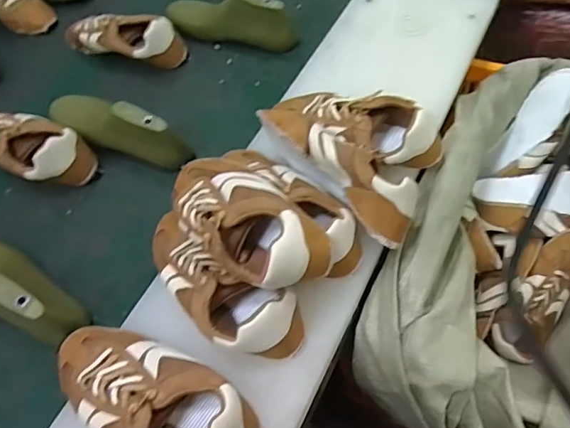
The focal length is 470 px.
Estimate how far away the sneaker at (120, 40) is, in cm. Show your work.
Edges: (68, 27), (188, 50)
True size across the line of sight: about 22.4 cm
Size in pixels = sqrt((188 - 68)^2 + (50 - 27)^2) = 122 px
Depth = focal length * true size / size in pixels = 470 * 22.4 / 122 = 86.3 cm
